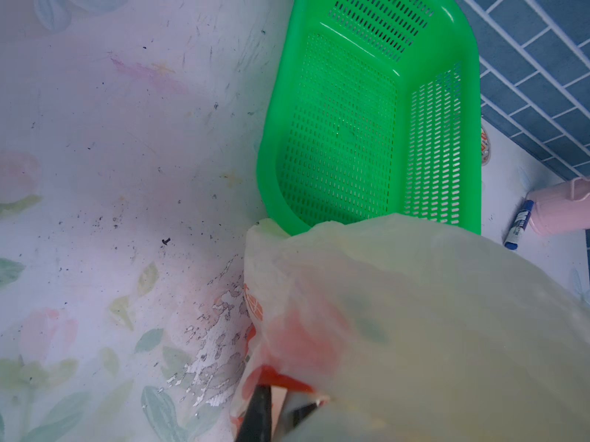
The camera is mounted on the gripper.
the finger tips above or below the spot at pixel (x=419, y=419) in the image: above
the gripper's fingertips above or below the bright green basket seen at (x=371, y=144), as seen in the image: below
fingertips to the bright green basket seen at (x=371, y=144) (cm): right 14.3; up 4.1; forward 33.0
